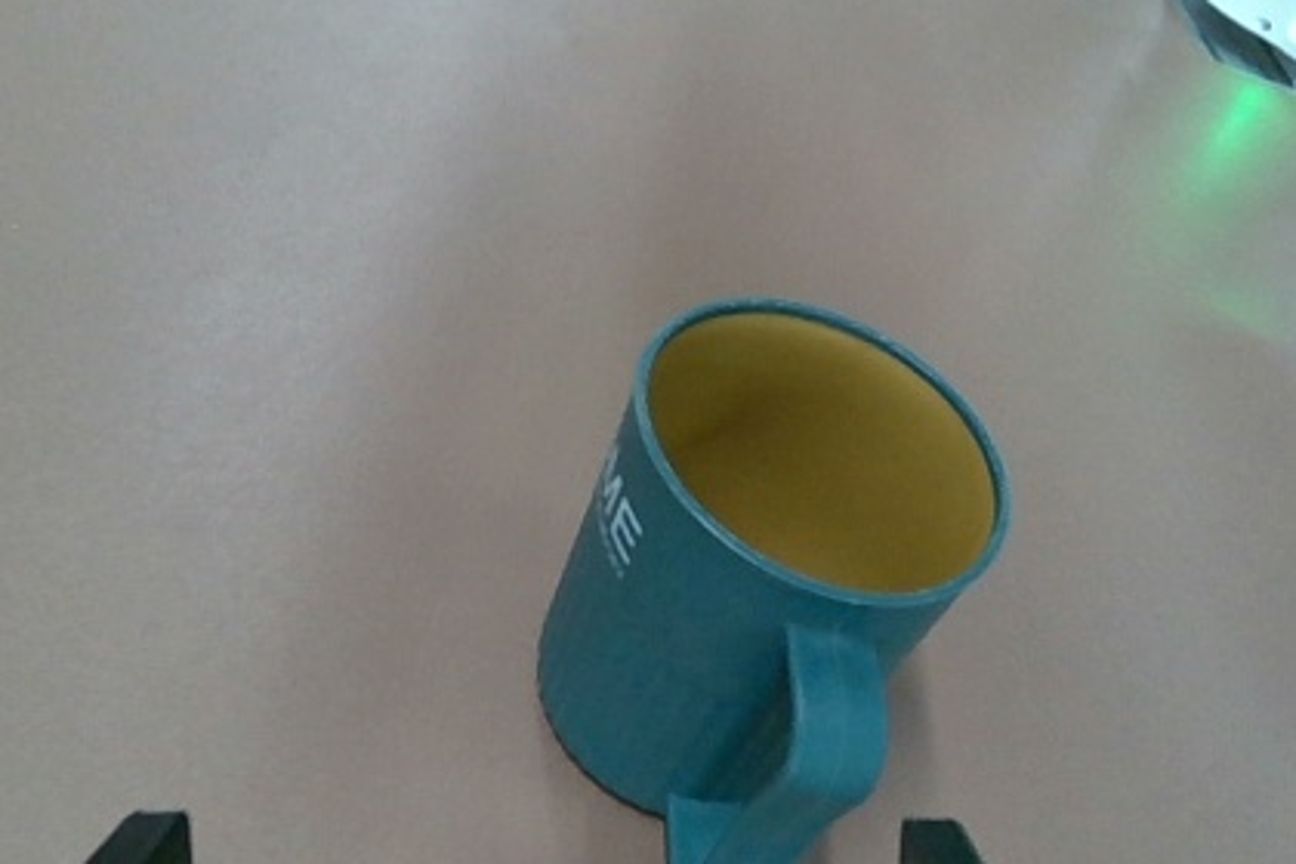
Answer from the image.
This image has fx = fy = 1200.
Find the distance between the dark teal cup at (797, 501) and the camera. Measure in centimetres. 29 centimetres
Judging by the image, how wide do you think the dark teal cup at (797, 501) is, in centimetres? 7 centimetres
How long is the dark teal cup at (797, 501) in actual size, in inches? 5 inches
